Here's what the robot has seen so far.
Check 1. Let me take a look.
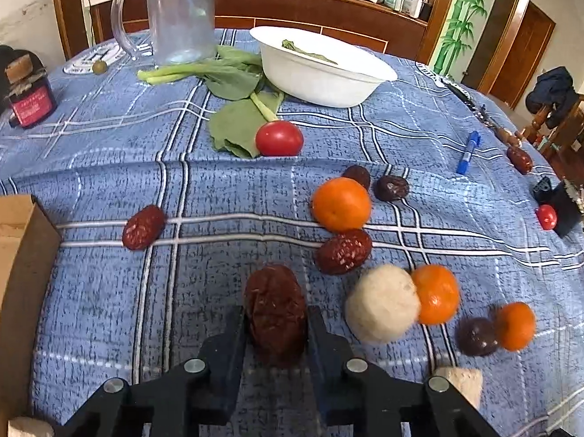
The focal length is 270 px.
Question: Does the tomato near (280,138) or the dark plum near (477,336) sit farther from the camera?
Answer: the tomato

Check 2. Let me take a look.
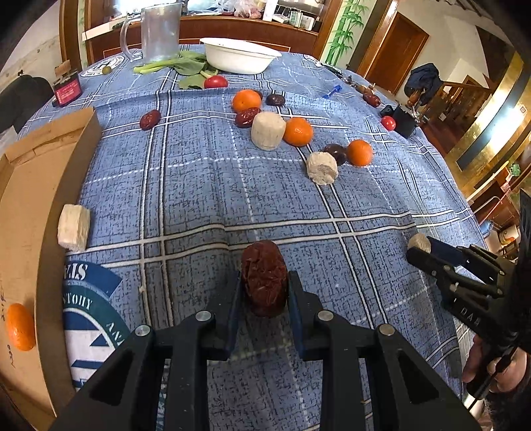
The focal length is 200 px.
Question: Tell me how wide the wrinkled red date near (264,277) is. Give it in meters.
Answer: Best guess: 0.025 m.

